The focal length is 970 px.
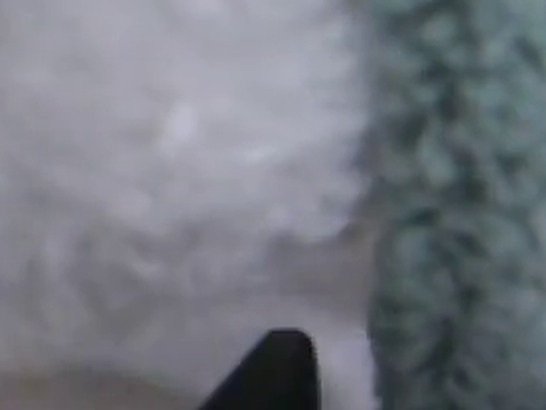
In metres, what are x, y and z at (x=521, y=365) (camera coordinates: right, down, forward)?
(0.025, 0.016, 0.098)

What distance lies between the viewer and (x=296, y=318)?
0.152 metres

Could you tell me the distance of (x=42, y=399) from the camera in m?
0.154

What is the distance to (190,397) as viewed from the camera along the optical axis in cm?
15.2

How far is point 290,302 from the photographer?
15.2cm

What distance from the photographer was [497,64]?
84 millimetres

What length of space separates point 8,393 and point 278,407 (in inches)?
2.81

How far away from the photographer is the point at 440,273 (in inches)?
3.71

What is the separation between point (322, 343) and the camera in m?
0.111

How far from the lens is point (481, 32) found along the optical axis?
0.083 meters

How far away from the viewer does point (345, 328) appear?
15.1 centimetres

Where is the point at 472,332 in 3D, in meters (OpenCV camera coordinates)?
(0.020, 0.013, 0.096)

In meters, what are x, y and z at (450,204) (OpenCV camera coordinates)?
(0.017, 0.000, 0.091)
